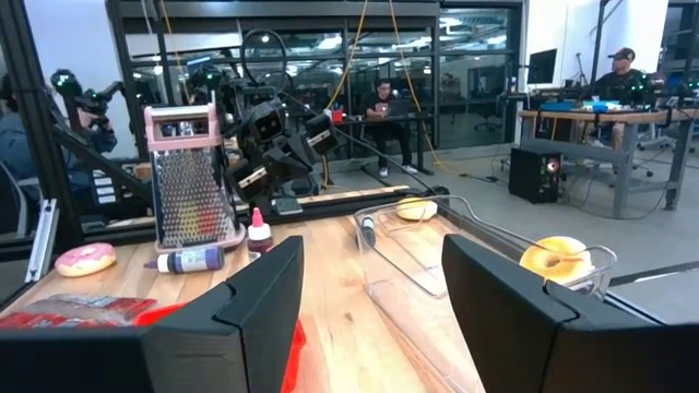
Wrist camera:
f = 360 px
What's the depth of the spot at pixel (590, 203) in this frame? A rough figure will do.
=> 129 inches
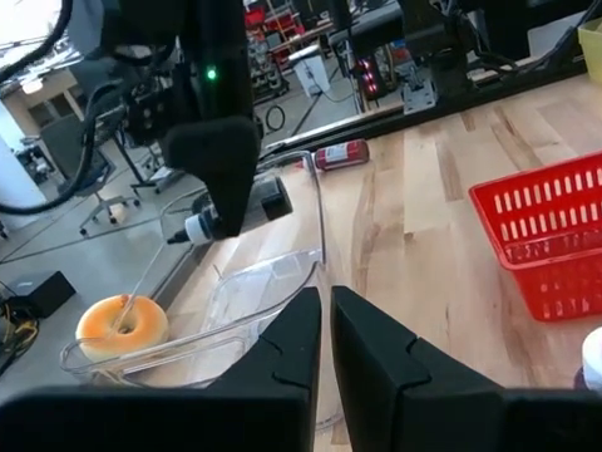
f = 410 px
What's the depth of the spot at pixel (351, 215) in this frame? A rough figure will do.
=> 19 inches
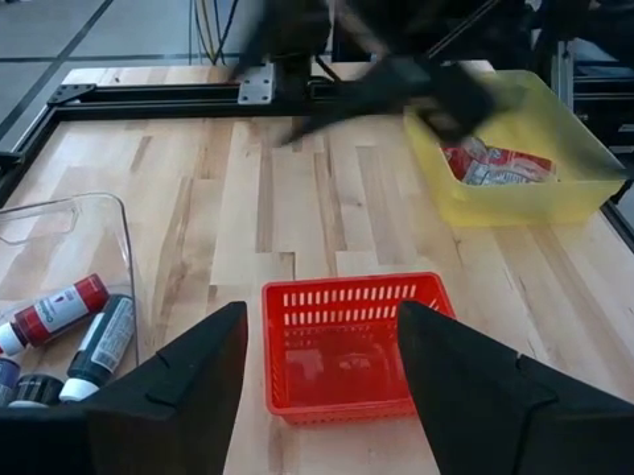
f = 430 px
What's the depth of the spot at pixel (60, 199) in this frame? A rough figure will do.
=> 20 inches
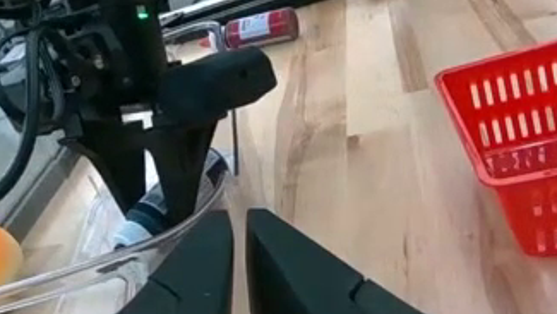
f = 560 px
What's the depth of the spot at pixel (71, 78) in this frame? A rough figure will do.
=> 11 inches
